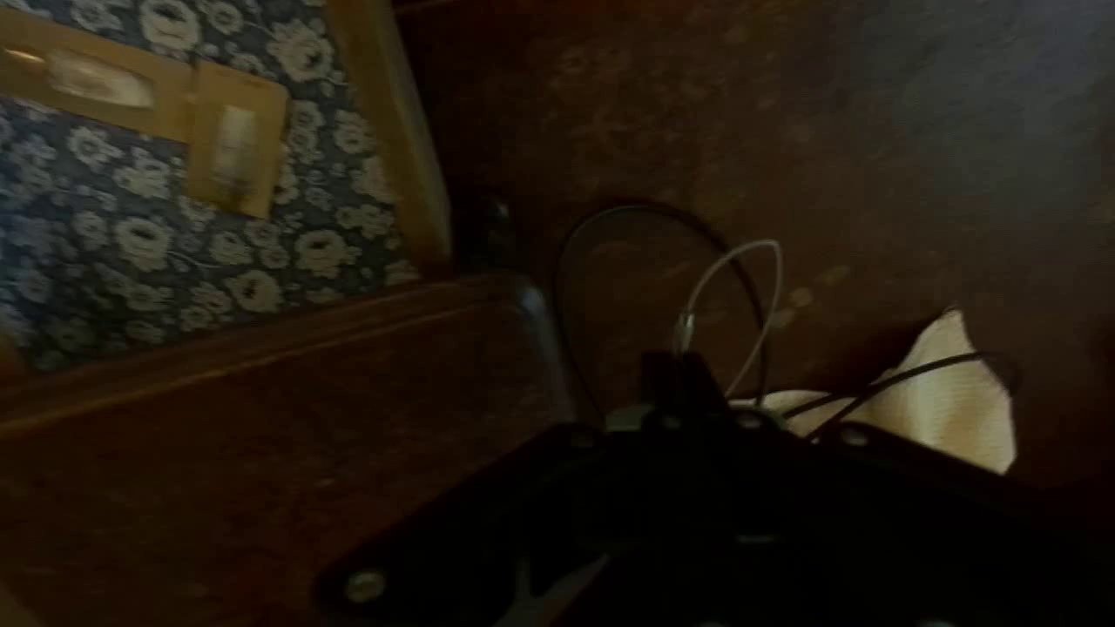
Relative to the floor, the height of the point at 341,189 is four centimetres.
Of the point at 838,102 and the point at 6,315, the point at 6,315 is higher.
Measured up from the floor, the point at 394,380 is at twelve centimetres.
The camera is thirty-two centimetres above the floor.
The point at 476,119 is zero centimetres above the floor.
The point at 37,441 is thirteen centimetres above the floor.
